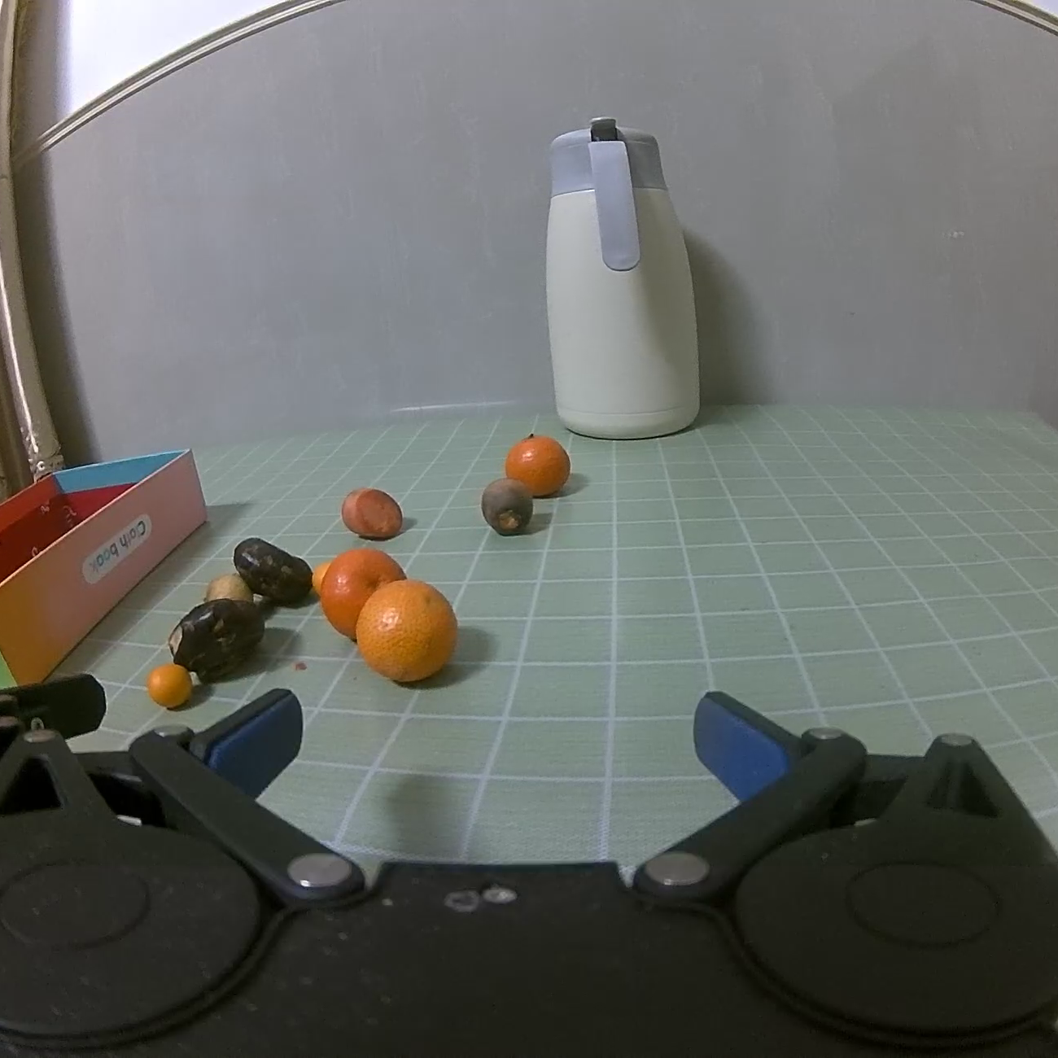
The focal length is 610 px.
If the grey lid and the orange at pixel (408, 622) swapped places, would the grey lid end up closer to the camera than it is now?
Yes
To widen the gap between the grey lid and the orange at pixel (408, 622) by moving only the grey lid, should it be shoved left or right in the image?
Right
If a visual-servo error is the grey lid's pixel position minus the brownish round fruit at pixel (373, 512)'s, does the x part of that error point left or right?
Right
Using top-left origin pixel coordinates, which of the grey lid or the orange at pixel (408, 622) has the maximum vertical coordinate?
The orange
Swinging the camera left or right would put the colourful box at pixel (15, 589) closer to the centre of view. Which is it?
Left
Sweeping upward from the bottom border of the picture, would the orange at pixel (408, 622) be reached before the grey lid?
Yes
